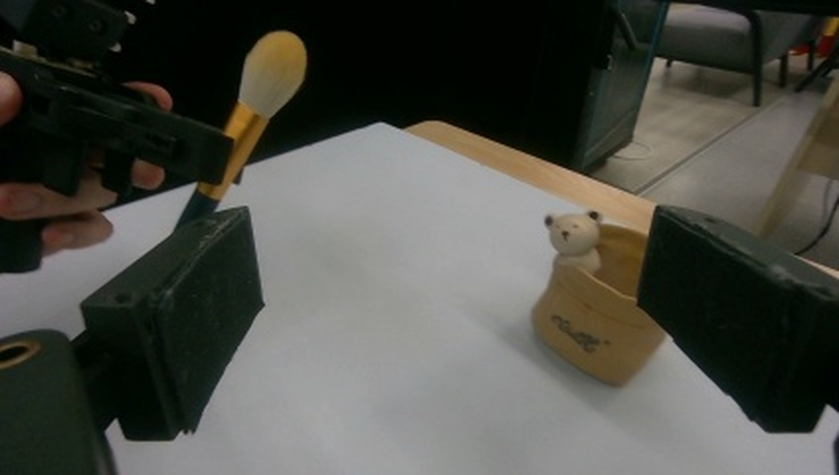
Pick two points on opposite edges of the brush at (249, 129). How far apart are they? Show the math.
Real size: about 8.4 cm
Edge pixels: (220, 201), (289, 32)
Apparent size = sqrt((289 - 220)^2 + (201 - 32)^2) = 183 px
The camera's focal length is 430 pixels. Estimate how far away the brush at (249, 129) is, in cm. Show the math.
Distance = focal length * real size / apparent size = 430 * 8.4 / 183 = 19.7 cm
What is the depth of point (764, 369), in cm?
6.7
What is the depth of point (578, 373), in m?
0.285
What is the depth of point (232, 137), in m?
0.196
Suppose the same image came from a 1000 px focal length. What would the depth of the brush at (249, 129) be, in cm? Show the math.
Distance = focal length * real size / apparent size = 1000 * 8.4 / 183 = 45.9 cm
